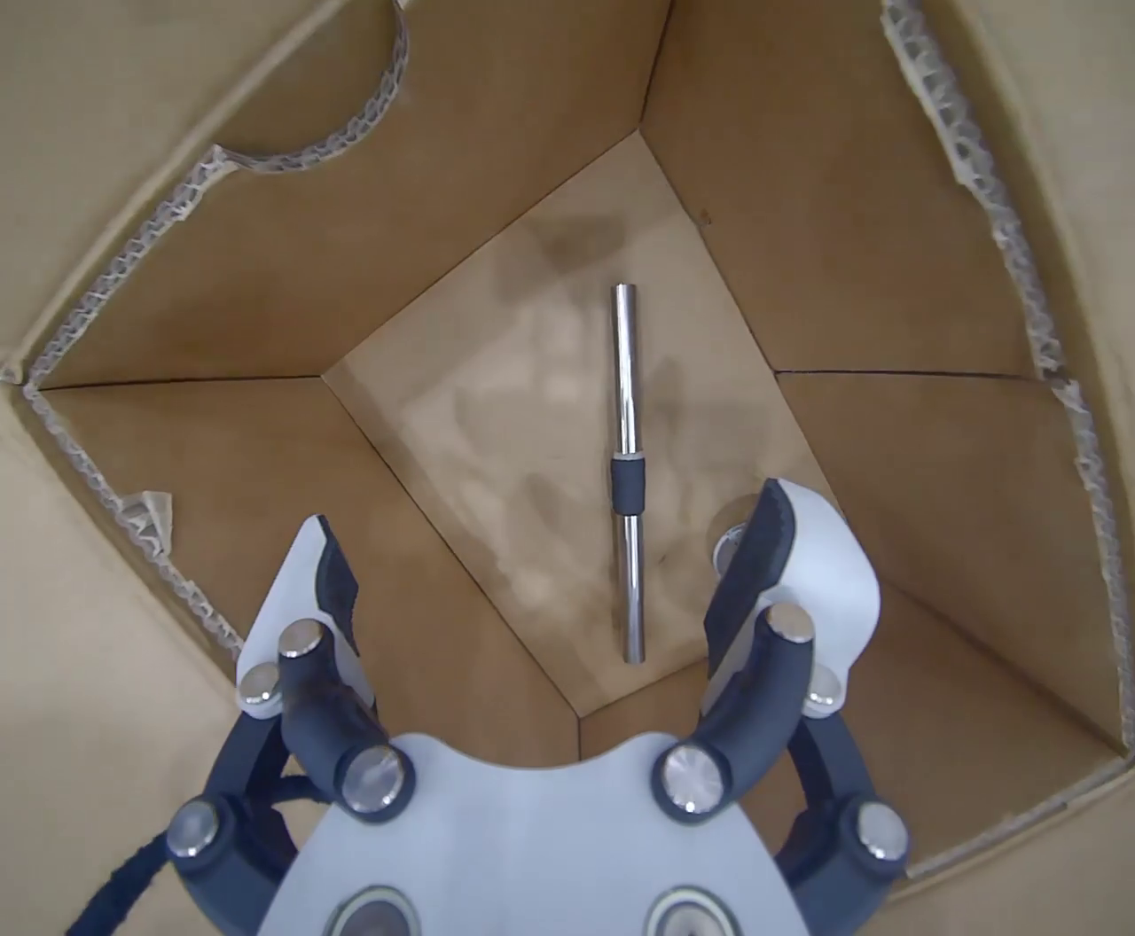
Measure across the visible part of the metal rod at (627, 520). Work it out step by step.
True size ≈ 23.2 cm
Edge pixels: (627, 284), (627, 663)
Apparent size = 663 - 284 = 379 px
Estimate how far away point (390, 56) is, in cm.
8.9
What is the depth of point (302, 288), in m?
0.154
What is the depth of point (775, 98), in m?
0.118
